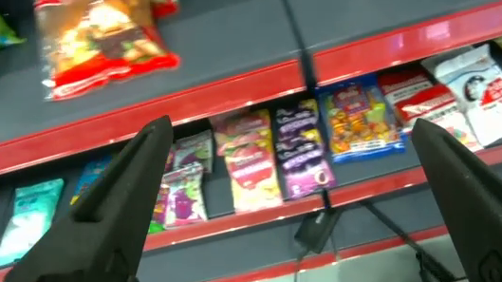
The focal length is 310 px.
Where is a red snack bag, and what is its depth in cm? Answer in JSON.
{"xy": [103, 47], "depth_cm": 38.0}
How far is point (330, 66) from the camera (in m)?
0.370
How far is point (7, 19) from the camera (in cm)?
55.4
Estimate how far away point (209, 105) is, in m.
0.387
